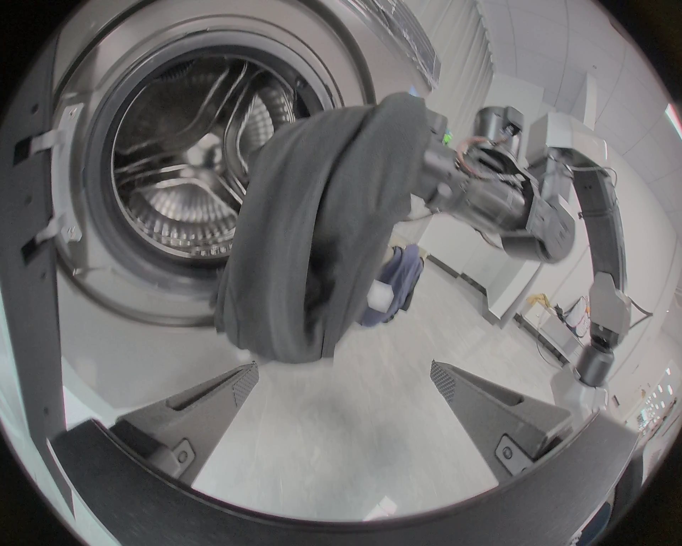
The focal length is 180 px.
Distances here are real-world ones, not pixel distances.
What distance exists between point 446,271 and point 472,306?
80.1 centimetres

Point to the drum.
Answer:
(178, 177)

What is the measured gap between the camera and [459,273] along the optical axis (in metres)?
2.224

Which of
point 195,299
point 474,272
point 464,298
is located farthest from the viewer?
point 474,272

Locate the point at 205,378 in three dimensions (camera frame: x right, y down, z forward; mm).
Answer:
(-283, 223, 298)

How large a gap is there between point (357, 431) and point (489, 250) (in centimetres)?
255.5

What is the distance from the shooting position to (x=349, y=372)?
1.841 feet

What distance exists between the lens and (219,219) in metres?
0.450

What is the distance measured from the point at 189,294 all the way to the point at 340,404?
0.470m

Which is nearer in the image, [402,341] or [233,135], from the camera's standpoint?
[233,135]

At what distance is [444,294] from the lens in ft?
5.063

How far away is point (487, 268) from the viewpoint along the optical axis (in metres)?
2.068

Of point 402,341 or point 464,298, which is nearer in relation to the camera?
point 402,341

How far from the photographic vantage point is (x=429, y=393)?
57.9cm

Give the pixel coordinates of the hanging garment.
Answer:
(319, 226)

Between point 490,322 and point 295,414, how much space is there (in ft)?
6.320

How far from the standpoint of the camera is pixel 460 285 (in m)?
2.083

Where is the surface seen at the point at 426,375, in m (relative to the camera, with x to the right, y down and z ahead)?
(0.349, 0.424, 0.653)

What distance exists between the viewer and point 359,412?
450mm
